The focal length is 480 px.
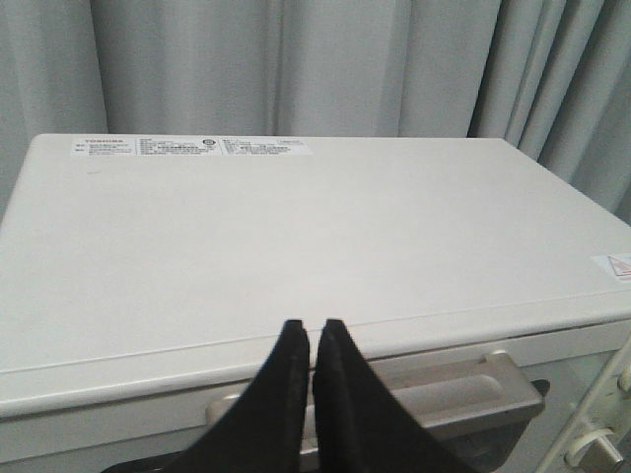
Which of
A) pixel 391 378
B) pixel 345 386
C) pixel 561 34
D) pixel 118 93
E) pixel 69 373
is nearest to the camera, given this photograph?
pixel 345 386

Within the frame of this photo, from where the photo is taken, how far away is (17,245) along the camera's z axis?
8.63 inches

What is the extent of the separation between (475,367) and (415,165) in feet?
0.608

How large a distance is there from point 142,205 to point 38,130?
0.650 feet

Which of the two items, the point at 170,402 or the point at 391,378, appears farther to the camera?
the point at 391,378

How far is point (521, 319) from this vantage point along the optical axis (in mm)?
227

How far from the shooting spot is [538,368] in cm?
24.5

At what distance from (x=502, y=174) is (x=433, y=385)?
0.225m

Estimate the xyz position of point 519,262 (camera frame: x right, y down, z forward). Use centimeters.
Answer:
(11.2, 2.5, 26.9)

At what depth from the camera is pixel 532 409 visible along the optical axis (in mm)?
210

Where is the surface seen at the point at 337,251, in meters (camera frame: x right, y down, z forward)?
(0.011, 0.018, 0.252)

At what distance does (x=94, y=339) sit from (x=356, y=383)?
13.0 cm

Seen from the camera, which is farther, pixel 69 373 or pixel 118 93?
pixel 118 93

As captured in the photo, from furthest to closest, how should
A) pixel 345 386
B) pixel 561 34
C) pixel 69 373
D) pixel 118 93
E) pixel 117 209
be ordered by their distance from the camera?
1. pixel 561 34
2. pixel 118 93
3. pixel 117 209
4. pixel 69 373
5. pixel 345 386

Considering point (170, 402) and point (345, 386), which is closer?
point (345, 386)

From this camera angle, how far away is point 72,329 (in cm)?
18.1

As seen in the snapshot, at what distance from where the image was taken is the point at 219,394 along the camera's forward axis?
0.181 m

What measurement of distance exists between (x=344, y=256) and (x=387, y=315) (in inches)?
1.76

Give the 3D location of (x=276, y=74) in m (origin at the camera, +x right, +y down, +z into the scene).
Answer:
(-0.038, -0.136, 0.467)

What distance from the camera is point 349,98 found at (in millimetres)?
475

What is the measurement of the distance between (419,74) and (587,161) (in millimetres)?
300

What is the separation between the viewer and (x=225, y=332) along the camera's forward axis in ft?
0.626

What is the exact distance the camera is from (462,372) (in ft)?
0.703
